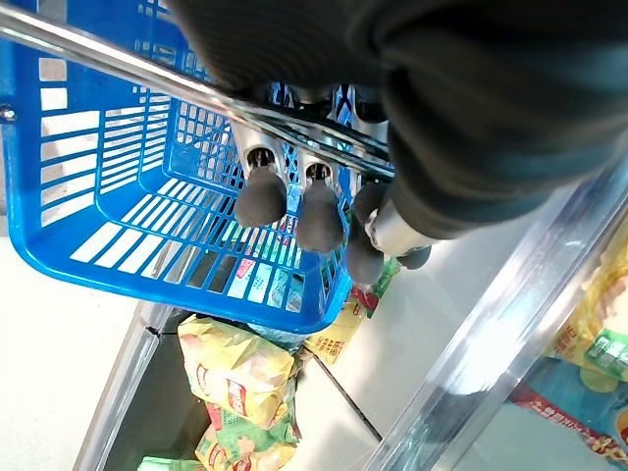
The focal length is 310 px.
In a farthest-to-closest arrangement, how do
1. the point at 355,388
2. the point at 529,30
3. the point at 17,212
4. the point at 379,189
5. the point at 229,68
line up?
the point at 355,388
the point at 17,212
the point at 379,189
the point at 229,68
the point at 529,30

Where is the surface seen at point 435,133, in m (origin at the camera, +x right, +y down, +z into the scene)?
(0.022, -0.023, 0.059)

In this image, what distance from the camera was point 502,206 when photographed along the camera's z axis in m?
0.070

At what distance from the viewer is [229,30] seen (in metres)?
0.065

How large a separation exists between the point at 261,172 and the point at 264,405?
52.4cm

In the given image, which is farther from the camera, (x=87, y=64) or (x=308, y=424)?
(x=308, y=424)

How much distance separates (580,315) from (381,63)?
0.910 ft

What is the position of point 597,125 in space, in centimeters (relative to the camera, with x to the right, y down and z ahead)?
(4.4, -2.1, 5.0)

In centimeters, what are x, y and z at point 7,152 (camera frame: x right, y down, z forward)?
(-17.9, -5.8, 17.4)

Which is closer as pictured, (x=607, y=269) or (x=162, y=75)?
(x=162, y=75)

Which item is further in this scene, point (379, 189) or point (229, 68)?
point (379, 189)

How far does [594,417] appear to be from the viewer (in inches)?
12.06

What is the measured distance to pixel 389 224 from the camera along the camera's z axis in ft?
0.314

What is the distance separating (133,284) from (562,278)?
32.0 centimetres

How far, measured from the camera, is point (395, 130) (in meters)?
0.068

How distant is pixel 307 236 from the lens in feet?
0.395

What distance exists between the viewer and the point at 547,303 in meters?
0.227

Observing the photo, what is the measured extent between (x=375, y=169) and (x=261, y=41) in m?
0.064

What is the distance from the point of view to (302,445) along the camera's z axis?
0.647 meters

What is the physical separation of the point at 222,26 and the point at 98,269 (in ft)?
0.779

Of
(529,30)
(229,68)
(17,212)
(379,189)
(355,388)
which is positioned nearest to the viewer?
(529,30)

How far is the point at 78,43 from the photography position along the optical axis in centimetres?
8.5

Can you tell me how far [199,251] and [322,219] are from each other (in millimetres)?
232
